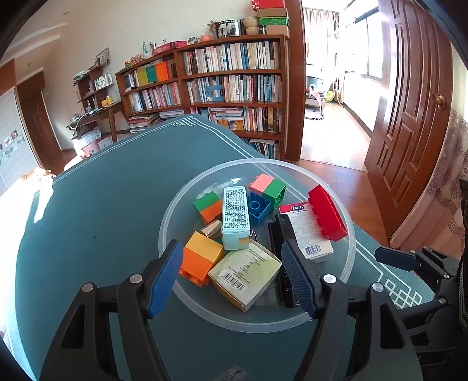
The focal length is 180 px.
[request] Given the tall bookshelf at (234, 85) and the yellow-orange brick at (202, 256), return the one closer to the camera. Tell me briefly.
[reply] The yellow-orange brick, it seems.
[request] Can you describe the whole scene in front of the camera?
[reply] A round, pale container holding colourful blocks and several other small items sits on a dark teal tabletop, with black gripper parts along the bottom and right edges. Behind the table is a room with a full bookshelf, a wooden floor and an open wooden door.
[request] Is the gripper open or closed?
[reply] The gripper is open, with a wide gap between its two black fingers.
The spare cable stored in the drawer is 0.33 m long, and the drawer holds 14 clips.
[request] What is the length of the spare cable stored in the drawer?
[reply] The spare cable is 0.33 m long.
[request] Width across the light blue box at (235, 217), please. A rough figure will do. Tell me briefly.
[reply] It's about 2 centimetres across.
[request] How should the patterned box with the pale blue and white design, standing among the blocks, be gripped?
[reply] Gently by its sides, without crushing it.
